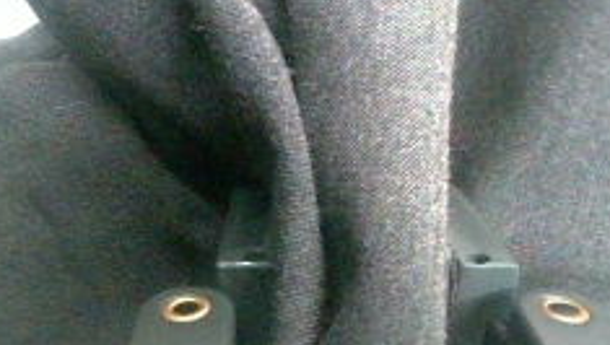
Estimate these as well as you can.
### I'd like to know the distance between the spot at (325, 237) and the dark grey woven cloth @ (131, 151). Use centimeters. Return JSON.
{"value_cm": 6.9}

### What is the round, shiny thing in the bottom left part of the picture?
It is a brass-coloured metal ring around a hole in a dark part.

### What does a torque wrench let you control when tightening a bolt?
How much turning force is applied

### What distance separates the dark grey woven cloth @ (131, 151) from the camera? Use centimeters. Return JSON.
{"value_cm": 13.1}

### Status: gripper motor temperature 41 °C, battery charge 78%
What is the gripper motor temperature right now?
The gripper motor temperature is 41 °C.

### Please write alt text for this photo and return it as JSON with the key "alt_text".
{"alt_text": "Folded dark grey fabric seen up close, with dark gripper parts at the bottom of the frame"}

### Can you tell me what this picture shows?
A close-up of dark grey woven fabric hanging in folds, with dark gripper parts and two brass-coloured rings at the bottom.

